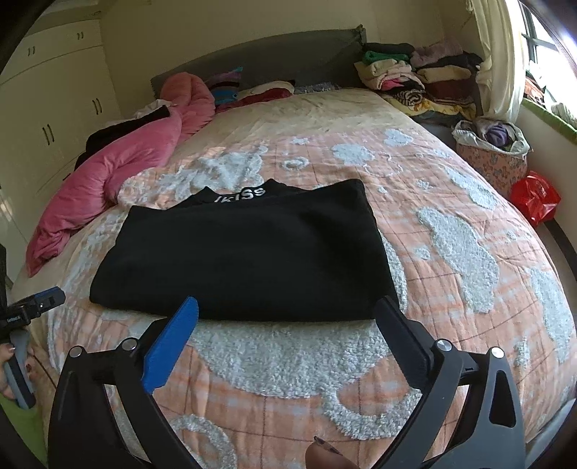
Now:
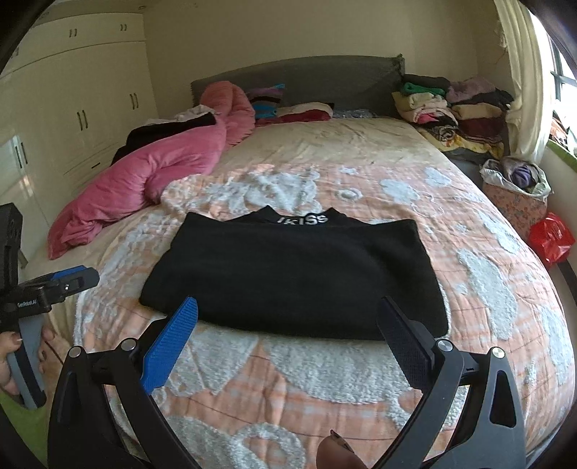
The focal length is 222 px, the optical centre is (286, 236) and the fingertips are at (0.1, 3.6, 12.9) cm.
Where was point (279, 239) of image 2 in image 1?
[211, 219]
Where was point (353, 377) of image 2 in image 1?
[280, 366]
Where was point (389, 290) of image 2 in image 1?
[327, 261]
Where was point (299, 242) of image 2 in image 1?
[231, 219]
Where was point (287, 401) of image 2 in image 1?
[211, 392]
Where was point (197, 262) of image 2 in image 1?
[134, 254]
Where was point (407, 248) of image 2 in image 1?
[349, 210]
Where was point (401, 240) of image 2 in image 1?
[342, 202]
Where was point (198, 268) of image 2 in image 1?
[134, 259]
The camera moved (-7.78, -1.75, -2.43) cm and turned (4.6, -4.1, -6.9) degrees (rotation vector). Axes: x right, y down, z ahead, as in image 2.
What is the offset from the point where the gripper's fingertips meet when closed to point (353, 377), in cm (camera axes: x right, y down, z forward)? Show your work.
Same point in image 1: (280, 366)
Lens distortion: too large to triangulate
Depth by eye: about 18.9 cm
Right of the camera: about 6.9 cm
Down from the camera: about 14.6 cm
From the fingertips = (right, down, depth) - fingertips = (6.9, 14.6, 18.9) - (0.1, 3.6, 12.9) = (6.8, 11.0, 6.0) cm
Between the fingers? no
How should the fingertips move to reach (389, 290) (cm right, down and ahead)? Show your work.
Same point in image 1: (327, 261)
Lens distortion: too large to triangulate
Depth by eye: about 24.7 cm
Right of the camera: about 12.7 cm
Down from the camera: about 6.7 cm
From the fingertips = (right, down, depth) - fingertips = (12.7, 6.7, 24.7) - (0.1, 3.6, 12.9) = (12.6, 3.1, 11.8) cm
Between the fingers? no
